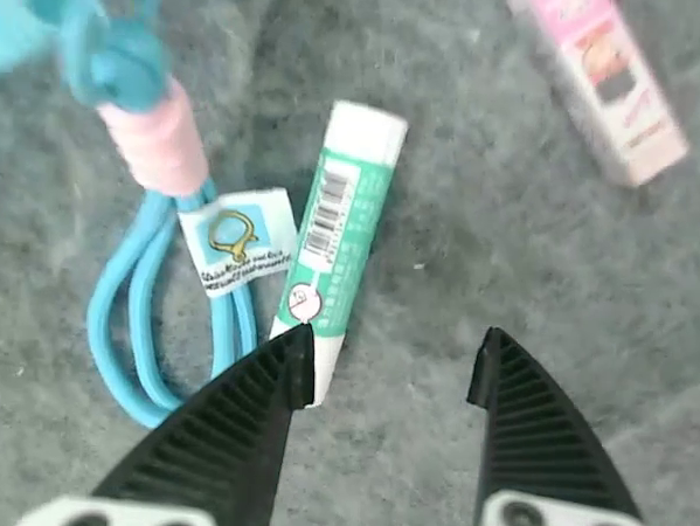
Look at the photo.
the depth at the pink box at (x=607, y=74), in centimeters? -> Estimated at 13.0 cm.
Depth reading at the spot at pixel (x=63, y=302), in centimeters? -> Its depth is about 15.9 cm.
Which one is more in the foreground, the green-and-white glue stick at (x=344, y=237) or the pink bead at (x=152, y=132)? -> The pink bead is closer.
Taking depth into account, what's the distance between the teal loop strap at (x=140, y=319) and the green-and-white glue stick at (x=344, y=237), in centimeters? -> Just about 6.7 cm.
Estimate depth: the teal loop strap at (x=140, y=319). Give it in centimeters. -> Depth: 15.5 cm.
